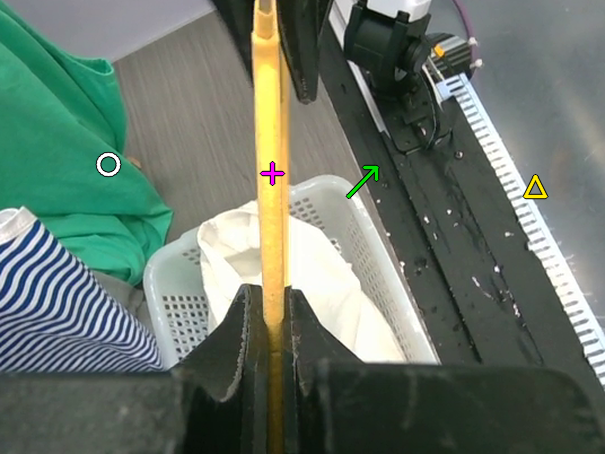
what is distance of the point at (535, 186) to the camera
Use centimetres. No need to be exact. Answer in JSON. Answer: {"estimate_cm": 53}
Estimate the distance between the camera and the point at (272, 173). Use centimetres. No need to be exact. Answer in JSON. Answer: {"estimate_cm": 10}
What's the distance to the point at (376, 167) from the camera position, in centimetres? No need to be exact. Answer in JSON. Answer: {"estimate_cm": 60}
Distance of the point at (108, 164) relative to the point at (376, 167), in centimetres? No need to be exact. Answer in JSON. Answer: {"estimate_cm": 33}
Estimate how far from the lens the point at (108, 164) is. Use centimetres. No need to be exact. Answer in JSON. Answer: {"estimate_cm": 51}
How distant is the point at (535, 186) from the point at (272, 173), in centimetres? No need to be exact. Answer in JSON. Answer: {"estimate_cm": 52}
